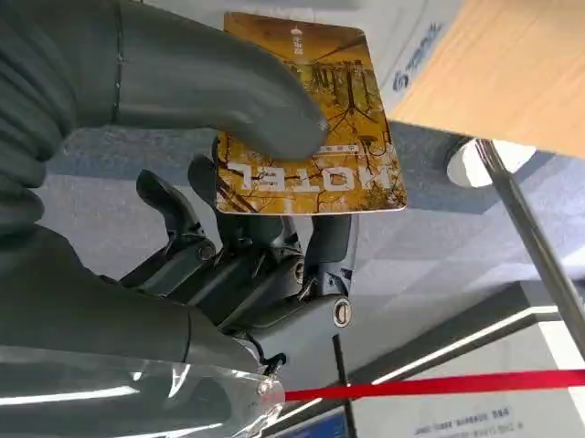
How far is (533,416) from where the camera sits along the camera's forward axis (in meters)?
1.691

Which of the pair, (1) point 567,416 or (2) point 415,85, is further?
(1) point 567,416

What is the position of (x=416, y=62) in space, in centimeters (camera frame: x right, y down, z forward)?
(6.2, -7.8, 19.4)

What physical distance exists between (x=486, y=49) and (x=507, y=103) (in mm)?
51

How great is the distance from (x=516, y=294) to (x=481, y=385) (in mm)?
1291

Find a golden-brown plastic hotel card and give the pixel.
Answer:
(351, 121)

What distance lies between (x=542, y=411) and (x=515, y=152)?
4.158 ft

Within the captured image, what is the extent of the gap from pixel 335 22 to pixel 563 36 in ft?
0.427

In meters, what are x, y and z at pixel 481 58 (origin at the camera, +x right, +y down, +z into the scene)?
(0.102, -0.086, 0.207)

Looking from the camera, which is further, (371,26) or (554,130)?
(554,130)

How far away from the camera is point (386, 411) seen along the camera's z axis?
2.277m

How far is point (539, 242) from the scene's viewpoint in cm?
102.7

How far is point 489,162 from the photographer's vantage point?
1118mm

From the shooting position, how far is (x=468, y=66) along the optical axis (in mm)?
211

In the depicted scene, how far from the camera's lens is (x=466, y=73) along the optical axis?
215mm

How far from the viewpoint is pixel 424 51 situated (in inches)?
7.43

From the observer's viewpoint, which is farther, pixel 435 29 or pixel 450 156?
pixel 450 156

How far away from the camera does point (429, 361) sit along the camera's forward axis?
6.986 ft
